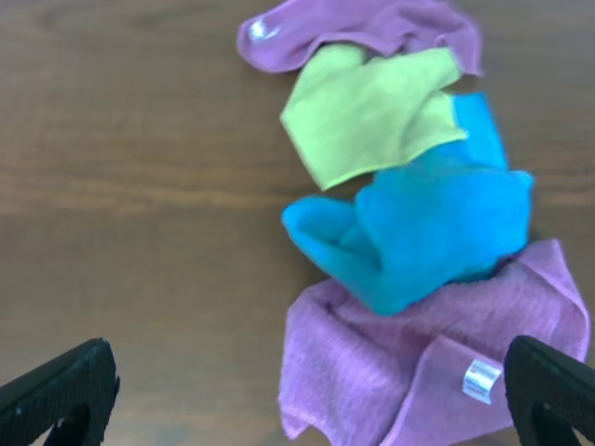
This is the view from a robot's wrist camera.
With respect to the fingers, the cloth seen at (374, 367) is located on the right.
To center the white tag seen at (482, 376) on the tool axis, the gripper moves 14cm right and 16cm down.
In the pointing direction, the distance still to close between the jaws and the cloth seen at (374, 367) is 16cm.
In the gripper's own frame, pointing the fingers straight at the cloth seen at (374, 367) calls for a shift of 5cm right and 15cm down.
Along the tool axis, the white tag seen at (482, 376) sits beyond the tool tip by 16cm.
